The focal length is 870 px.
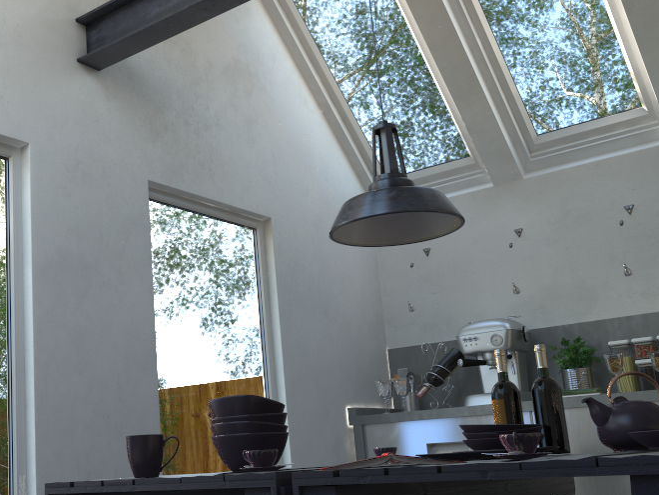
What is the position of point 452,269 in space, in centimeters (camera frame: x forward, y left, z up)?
(550, -73, -14)

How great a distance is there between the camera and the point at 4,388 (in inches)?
125

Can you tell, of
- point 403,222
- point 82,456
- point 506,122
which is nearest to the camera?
point 403,222

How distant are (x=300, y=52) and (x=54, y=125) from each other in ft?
7.04

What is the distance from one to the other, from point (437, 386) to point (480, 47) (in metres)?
1.90

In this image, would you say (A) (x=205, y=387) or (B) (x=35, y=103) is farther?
(A) (x=205, y=387)

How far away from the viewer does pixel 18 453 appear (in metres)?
3.13

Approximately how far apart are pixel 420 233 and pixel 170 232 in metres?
1.56

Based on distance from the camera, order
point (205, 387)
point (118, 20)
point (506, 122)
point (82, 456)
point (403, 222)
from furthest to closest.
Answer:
point (506, 122) > point (205, 387) > point (118, 20) > point (82, 456) > point (403, 222)

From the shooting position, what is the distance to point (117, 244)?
3736 millimetres

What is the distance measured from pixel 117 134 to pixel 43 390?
1.26 meters

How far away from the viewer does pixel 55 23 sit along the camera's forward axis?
12.1 feet

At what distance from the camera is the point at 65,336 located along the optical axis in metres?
3.37

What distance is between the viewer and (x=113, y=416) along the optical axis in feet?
11.5

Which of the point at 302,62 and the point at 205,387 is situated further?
the point at 302,62

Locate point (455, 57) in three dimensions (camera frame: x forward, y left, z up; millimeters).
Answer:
(5002, -689, 1044)

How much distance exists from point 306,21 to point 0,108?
8.01ft

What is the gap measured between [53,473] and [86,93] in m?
1.64

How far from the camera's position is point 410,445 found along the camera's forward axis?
16.0ft

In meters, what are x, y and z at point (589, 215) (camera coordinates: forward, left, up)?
(5.12, -1.42, 0.17)

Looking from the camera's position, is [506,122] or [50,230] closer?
[50,230]

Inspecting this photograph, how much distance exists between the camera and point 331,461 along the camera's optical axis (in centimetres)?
484

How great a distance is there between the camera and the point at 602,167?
5.12 meters
